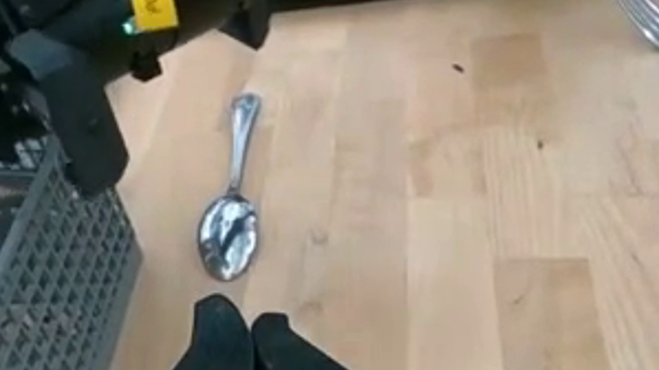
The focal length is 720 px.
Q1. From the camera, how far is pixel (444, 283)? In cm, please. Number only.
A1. 42

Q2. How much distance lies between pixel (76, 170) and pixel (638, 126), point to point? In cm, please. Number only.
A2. 37

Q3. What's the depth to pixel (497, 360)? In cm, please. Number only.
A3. 38

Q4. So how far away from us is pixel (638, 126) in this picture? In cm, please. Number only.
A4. 49

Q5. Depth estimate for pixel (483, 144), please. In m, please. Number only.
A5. 0.49

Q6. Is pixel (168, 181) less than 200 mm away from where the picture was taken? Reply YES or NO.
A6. NO

